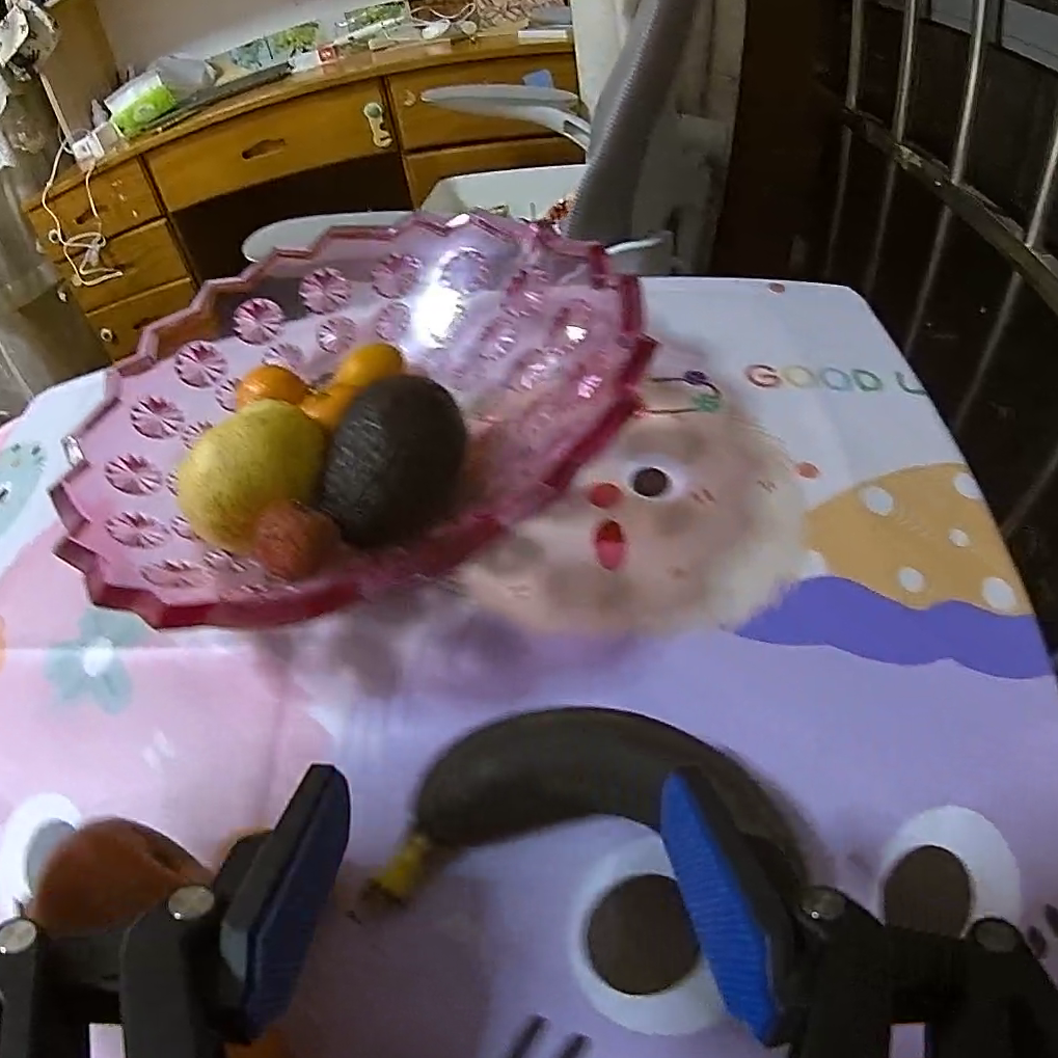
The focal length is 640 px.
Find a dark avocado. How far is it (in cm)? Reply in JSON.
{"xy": [392, 462], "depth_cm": 22.9}
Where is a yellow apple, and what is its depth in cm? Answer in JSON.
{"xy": [249, 482], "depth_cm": 21.9}
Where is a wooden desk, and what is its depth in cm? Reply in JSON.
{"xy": [294, 144], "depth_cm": 85.2}
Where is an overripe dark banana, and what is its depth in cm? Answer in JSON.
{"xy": [575, 758], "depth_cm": 18.4}
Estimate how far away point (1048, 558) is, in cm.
32.8
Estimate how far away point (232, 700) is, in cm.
24.0
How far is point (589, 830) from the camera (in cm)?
19.8
